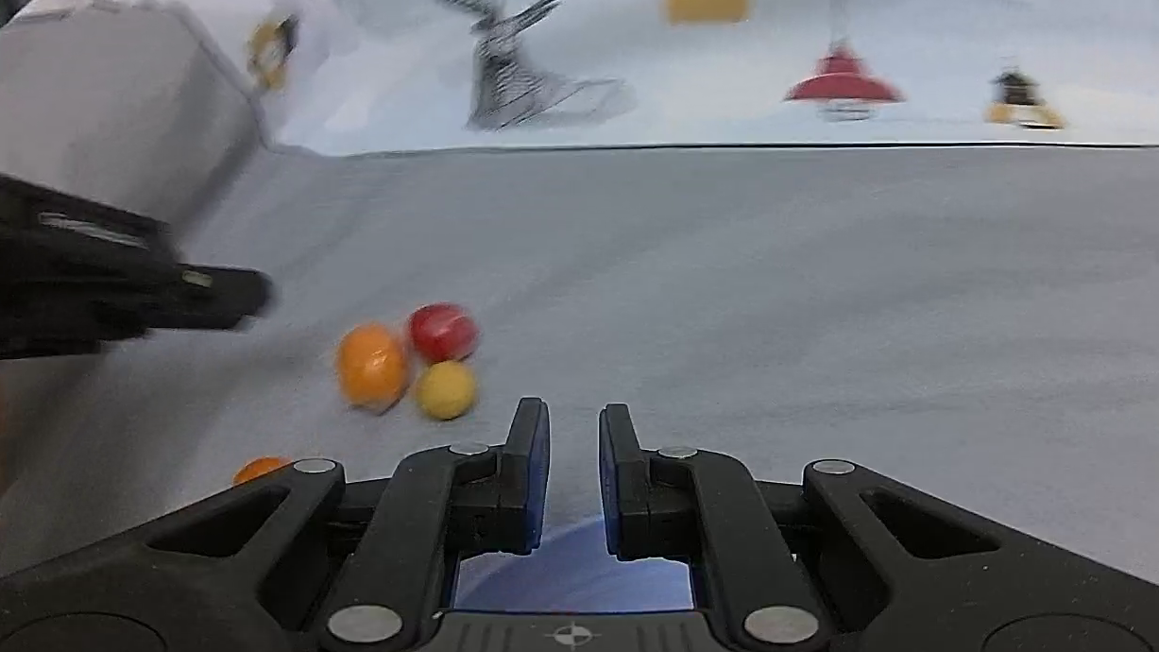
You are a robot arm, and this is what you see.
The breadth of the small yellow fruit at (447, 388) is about 0.030 meters.
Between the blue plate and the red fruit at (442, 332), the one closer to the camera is the blue plate.
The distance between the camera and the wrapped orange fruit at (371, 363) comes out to 0.317 meters.
